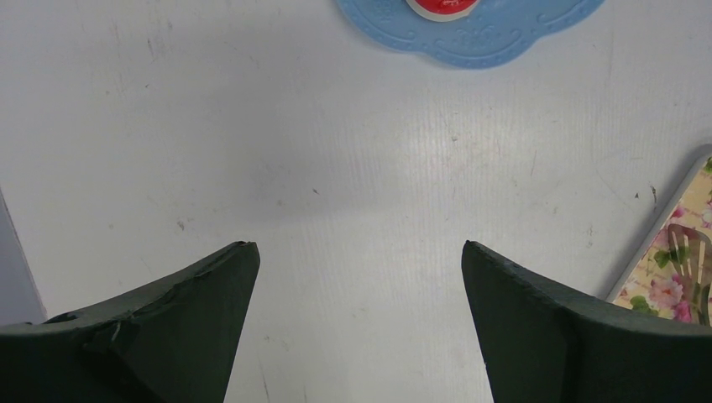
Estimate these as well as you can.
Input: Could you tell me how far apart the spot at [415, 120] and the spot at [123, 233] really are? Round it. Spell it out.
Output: Thirty centimetres.
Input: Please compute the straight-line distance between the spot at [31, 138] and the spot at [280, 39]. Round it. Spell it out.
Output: Twenty-five centimetres.
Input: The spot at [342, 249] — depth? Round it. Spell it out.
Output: Thirty-six centimetres.
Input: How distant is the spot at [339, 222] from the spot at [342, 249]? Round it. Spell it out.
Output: Three centimetres.
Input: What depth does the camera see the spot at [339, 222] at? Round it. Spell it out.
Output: Thirty-five centimetres.
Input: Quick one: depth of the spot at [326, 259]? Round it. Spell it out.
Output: Thirty-six centimetres.
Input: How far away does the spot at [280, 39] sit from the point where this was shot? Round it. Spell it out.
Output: Thirty-one centimetres.
